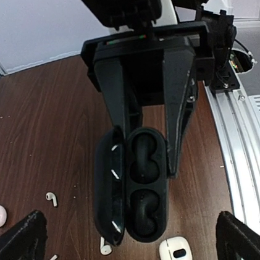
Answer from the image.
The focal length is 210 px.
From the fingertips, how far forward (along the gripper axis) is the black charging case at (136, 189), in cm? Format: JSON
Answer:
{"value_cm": 1.8}
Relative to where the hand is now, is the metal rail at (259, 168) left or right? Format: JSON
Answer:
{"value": "right"}
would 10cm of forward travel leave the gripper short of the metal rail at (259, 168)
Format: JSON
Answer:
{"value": true}
